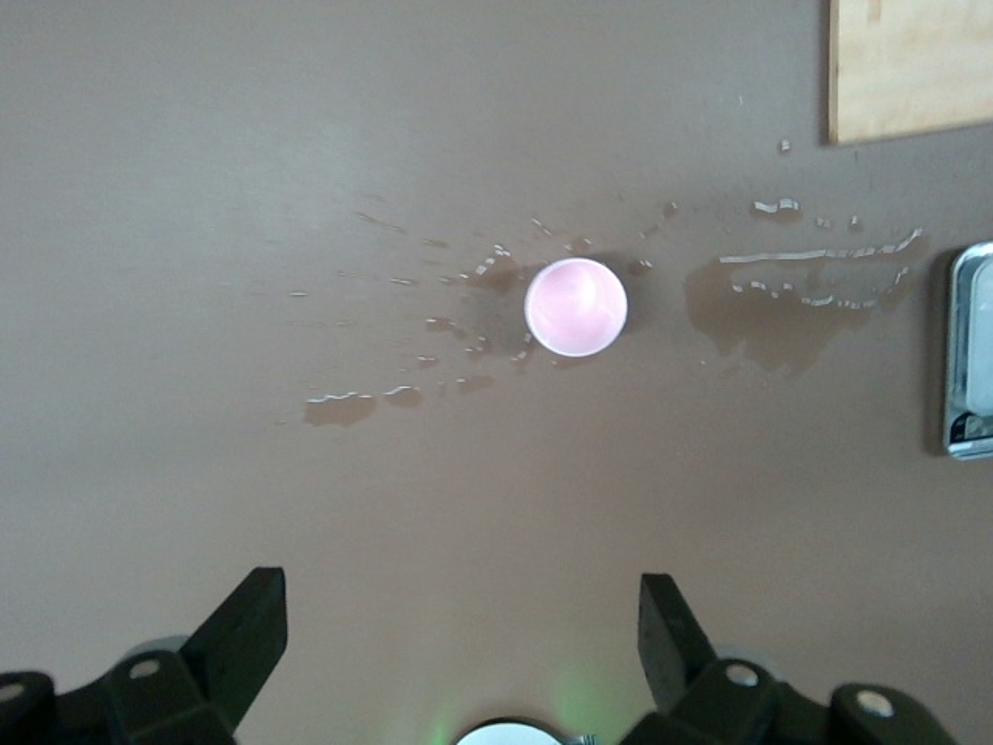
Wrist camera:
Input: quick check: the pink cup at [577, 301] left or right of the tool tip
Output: Right
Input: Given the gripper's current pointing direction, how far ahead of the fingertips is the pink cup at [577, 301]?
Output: Approximately 32.9 cm
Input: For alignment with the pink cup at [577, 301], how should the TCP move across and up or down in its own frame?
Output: 7.1 cm to the right, 9.6 cm up
